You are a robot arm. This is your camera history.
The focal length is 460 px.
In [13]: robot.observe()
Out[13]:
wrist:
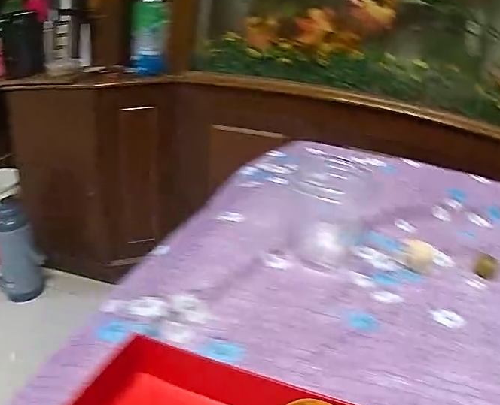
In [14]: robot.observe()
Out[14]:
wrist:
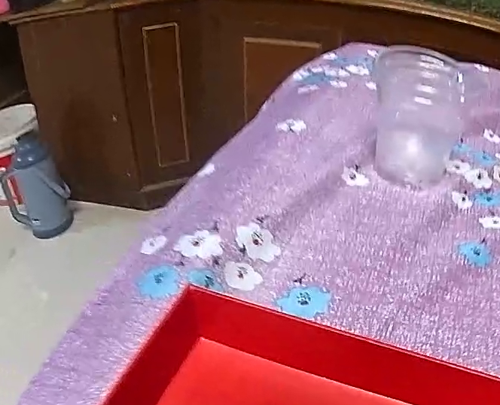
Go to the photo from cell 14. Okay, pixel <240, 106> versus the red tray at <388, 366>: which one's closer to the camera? The closer one is the red tray at <388, 366>.
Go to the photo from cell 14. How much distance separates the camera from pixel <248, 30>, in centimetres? Looks like 128.1 cm.
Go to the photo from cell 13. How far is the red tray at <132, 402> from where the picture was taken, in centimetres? Maybe 25.2 cm.
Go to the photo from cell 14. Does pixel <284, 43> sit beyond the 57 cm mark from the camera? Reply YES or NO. YES.
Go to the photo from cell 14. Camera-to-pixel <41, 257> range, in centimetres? Pixel <41, 257> sits about 145.3 cm away.
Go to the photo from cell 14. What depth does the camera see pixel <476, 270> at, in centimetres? About 24.6 cm.
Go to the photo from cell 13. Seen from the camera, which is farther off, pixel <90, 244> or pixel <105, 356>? Probably pixel <90, 244>.
